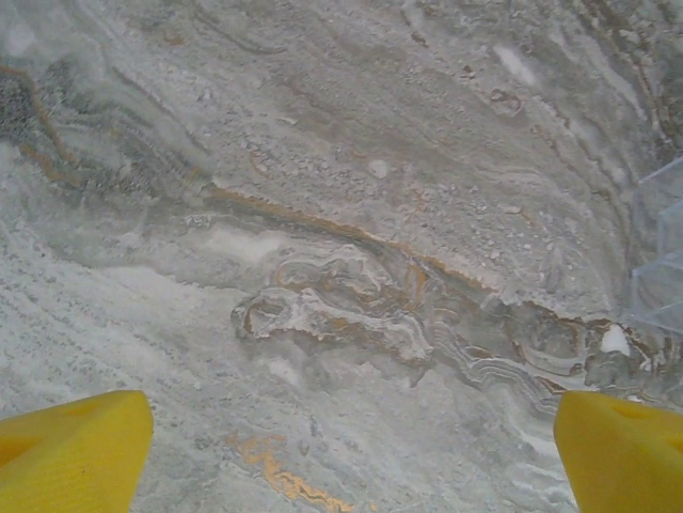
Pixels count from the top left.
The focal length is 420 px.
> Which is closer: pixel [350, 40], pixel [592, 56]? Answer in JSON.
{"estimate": "pixel [350, 40]"}
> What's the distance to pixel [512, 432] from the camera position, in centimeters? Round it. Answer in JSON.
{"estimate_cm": 23}
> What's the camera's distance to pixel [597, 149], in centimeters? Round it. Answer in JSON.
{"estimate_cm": 26}
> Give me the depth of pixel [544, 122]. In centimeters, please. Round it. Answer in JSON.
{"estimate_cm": 26}
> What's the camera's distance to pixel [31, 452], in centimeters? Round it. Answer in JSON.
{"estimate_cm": 6}
